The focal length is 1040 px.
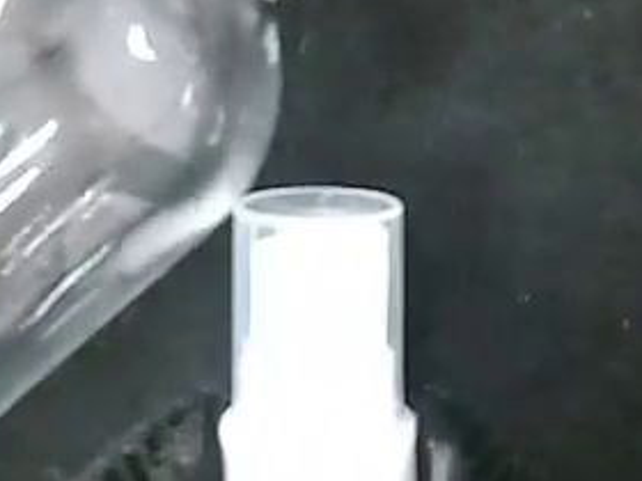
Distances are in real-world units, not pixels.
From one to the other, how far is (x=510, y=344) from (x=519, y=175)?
21 mm

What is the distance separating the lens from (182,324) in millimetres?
133

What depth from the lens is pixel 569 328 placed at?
0.128m

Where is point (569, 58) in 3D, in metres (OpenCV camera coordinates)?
(0.029, -0.021, 0.120)

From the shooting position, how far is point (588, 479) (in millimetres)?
132

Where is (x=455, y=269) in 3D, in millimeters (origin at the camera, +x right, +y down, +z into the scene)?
(17, 4, 127)

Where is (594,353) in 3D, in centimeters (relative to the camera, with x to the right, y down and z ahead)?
(3.4, 1.4, 12.8)

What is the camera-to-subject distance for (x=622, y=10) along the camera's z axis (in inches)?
4.63

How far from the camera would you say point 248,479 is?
4.56 inches

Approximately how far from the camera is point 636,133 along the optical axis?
0.121 meters

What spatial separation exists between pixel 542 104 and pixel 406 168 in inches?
0.69

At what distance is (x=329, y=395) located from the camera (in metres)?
0.113

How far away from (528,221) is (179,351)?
0.047m

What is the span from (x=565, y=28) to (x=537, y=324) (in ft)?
0.117

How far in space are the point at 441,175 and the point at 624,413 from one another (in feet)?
0.126

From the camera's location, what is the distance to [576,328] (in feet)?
0.418

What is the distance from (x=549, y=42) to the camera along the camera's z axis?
0.119 meters
